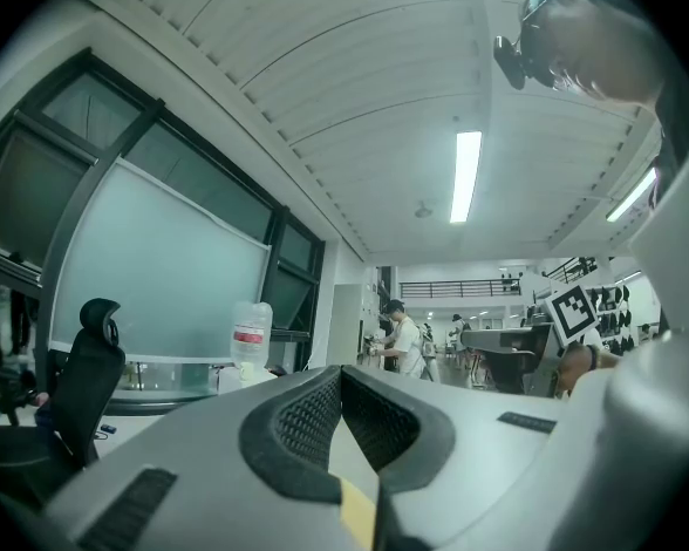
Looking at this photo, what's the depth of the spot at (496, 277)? 5.6 m
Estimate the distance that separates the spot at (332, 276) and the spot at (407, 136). 1.9 m
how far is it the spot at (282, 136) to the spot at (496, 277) 7.7 m
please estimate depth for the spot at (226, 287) 1.4 m
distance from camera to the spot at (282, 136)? 1.4 m
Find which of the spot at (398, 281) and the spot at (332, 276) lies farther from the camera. the spot at (398, 281)
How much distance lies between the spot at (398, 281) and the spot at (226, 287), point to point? 6.3 m
